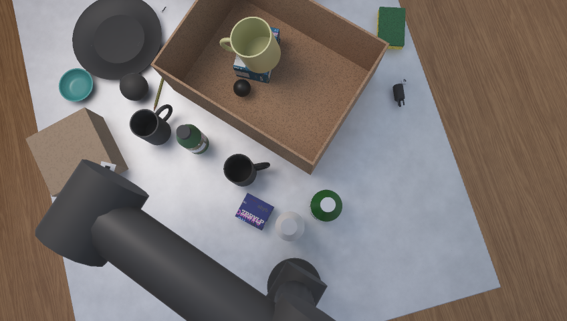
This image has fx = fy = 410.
measured depth of the surface at (x=283, y=47) (millimeters) = 1036
the ball at (x=241, y=87) z-depth (millimeters) = 980
depth at the mug at (x=242, y=169) (millimeters) = 992
sensor-to-bottle at (x=192, y=138) distance (millimeters) = 898
